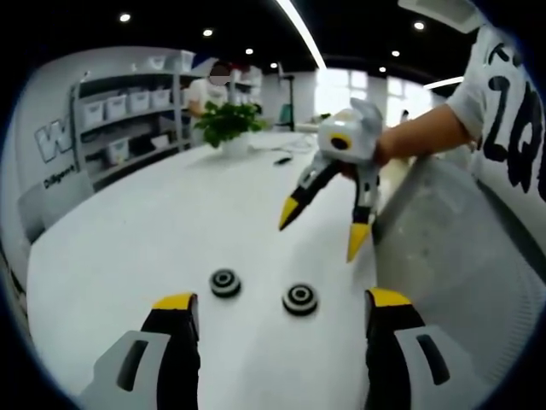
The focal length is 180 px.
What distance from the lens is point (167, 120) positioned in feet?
7.381

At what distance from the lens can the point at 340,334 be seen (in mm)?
164

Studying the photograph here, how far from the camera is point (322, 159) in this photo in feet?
0.835

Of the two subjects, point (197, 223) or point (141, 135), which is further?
point (141, 135)

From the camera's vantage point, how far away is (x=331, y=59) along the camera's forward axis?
342.8 cm

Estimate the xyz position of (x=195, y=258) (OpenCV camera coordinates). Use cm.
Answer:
(-13.8, 8.4, 27.7)

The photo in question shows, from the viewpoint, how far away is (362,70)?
3.297 m

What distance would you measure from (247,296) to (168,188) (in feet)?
1.716

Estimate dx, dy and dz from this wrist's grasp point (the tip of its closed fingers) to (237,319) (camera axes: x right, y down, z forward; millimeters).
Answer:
(-51, 75, 70)

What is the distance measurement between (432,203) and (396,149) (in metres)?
0.110

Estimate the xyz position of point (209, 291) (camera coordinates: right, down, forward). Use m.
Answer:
(-0.094, 0.115, 0.220)

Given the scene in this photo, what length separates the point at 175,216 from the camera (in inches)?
15.46

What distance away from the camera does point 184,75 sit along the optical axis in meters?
1.871

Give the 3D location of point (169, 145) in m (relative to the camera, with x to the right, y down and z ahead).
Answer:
(-1.508, -0.884, 2.102)

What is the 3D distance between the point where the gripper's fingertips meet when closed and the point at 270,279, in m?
0.135

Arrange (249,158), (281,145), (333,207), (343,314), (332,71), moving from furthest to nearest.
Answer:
(332,71)
(281,145)
(249,158)
(333,207)
(343,314)

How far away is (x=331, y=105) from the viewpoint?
13.156ft

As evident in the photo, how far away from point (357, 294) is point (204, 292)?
21.2 cm

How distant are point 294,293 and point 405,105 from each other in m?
5.228

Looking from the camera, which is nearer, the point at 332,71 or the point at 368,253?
the point at 368,253

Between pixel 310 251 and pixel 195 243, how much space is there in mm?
208

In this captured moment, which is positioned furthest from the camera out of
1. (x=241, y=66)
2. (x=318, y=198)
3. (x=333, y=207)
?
(x=241, y=66)

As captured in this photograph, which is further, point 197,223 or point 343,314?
point 197,223

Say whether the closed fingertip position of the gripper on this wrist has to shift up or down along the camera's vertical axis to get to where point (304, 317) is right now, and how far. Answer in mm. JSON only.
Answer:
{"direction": "down", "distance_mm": 72}

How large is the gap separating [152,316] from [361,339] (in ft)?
0.681

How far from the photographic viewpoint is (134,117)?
4.945 feet

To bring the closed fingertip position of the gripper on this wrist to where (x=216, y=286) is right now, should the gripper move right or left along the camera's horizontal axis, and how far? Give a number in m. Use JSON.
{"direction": "left", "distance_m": 0.082}
